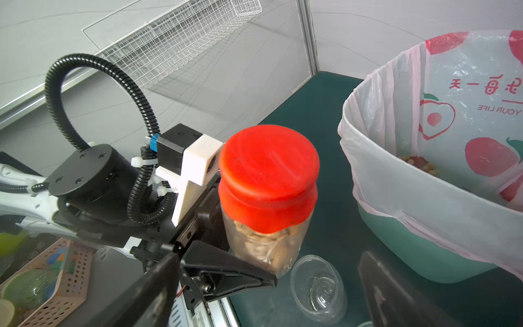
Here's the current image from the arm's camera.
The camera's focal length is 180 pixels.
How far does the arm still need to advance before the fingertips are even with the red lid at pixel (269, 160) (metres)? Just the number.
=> 0.029
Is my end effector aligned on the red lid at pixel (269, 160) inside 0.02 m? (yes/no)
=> no
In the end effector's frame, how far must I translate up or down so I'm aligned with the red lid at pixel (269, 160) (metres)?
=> up 0.041
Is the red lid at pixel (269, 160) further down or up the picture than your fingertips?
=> up
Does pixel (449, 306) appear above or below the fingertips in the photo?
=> below
